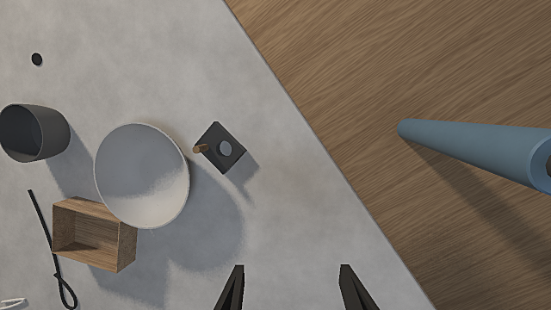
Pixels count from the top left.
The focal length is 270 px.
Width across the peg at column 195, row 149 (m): 0.012
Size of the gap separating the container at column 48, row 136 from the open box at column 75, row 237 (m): 0.086
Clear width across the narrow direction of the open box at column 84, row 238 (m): 0.100
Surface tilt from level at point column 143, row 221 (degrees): 64
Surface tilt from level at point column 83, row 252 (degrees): 90
